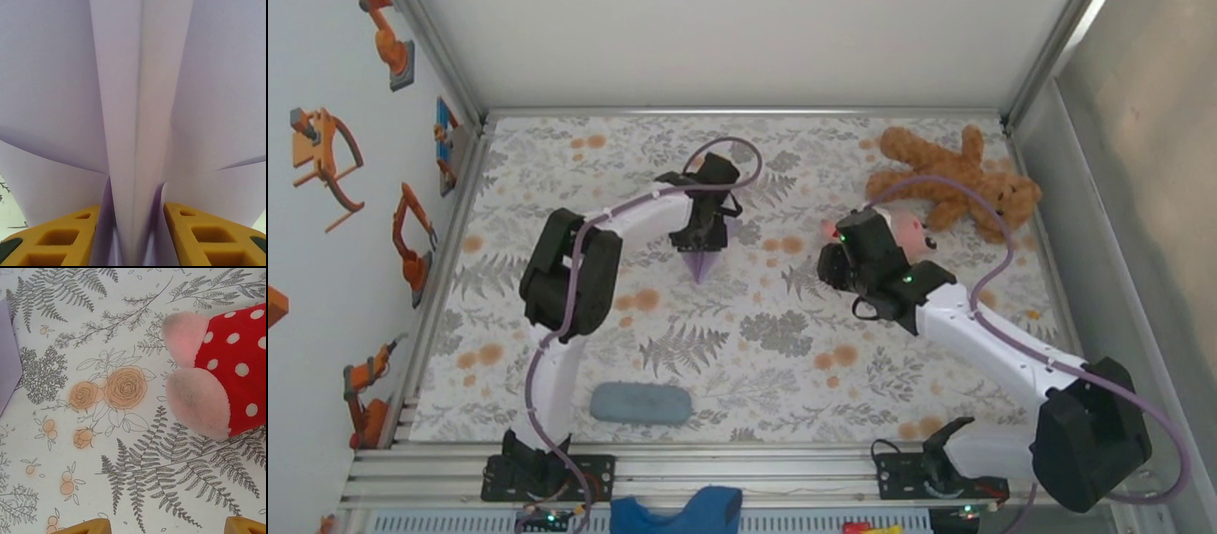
Measured against the claw, the pink toy at (253, 362) lies right.
The pink toy at (253, 362) lies ahead of the gripper tips, along the gripper axis, by 3.6 in.
In image space, the end effector points at the pink toy at (253, 362) after moving up.
